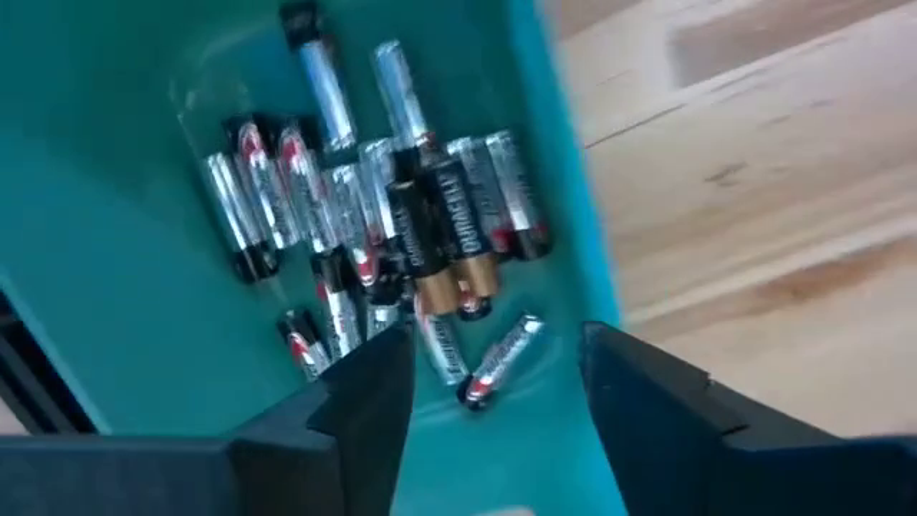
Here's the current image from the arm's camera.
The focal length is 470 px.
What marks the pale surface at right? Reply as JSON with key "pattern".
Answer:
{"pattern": "wood grain"}
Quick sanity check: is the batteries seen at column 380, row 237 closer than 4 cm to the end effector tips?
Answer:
no
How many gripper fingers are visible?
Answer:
There are two gripper fingers visible.
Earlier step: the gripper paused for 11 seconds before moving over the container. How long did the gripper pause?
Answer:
11 seconds
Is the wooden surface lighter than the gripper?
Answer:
Yes, it's lighter.
